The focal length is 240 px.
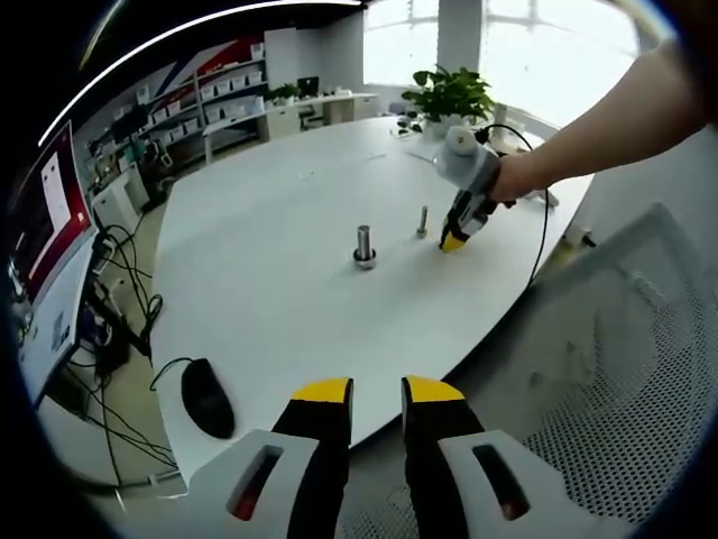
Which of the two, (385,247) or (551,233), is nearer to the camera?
(385,247)

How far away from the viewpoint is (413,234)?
0.427 metres

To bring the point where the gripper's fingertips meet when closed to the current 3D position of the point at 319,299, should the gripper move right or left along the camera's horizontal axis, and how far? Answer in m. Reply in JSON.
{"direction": "left", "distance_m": 0.074}

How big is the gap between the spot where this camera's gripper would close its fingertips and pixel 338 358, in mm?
160

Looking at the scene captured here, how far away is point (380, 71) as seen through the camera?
2829 millimetres

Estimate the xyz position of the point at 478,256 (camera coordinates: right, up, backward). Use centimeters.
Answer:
(18.3, 2.9, -38.6)

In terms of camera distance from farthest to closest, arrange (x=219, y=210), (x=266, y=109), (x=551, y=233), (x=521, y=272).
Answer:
(x=266, y=109) > (x=219, y=210) > (x=551, y=233) > (x=521, y=272)

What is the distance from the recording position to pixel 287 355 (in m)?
0.271

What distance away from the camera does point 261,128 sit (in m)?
2.805

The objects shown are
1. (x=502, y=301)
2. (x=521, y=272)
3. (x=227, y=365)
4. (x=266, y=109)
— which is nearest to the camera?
(x=227, y=365)

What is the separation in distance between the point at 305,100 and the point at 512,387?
379.4cm

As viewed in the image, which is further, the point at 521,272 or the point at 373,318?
the point at 521,272

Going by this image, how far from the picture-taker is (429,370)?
25.9cm

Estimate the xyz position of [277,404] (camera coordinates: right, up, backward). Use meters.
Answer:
(-0.110, -0.151, -0.228)

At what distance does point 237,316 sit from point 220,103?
554.0 cm

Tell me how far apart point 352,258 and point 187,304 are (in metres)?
0.306

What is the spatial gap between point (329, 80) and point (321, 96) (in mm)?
1462

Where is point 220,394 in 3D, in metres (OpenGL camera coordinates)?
(-0.185, -0.147, -0.217)

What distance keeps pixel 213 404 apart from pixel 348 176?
0.590 m

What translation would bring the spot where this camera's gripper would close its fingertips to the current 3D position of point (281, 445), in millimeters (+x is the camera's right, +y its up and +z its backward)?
(-25, -2, 70)

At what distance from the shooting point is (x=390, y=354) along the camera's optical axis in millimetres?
274

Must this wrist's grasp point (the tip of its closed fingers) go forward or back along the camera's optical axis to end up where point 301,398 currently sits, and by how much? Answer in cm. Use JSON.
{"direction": "back", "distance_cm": 3.8}

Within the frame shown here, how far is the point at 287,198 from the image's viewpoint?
0.533 metres

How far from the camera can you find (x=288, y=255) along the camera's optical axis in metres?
0.393

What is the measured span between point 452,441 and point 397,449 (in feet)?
0.654

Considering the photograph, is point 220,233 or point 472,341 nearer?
point 472,341

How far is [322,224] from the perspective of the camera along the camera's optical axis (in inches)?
17.83
